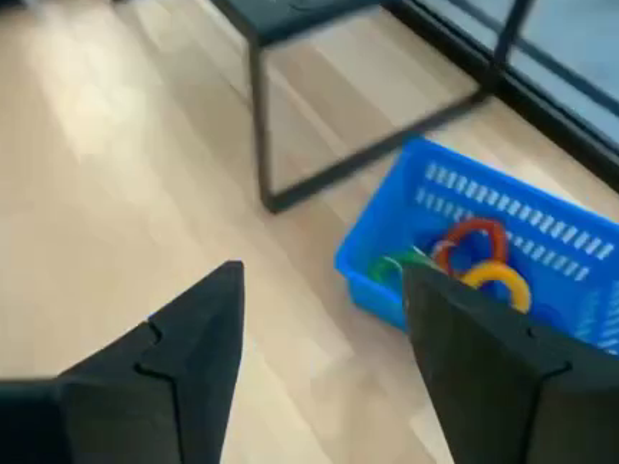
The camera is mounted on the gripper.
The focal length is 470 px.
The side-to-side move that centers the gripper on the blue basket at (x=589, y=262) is 17.8 cm to the right.
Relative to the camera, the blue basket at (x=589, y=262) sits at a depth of 28.8 cm.
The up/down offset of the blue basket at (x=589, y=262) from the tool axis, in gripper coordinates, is 8.0 cm down.
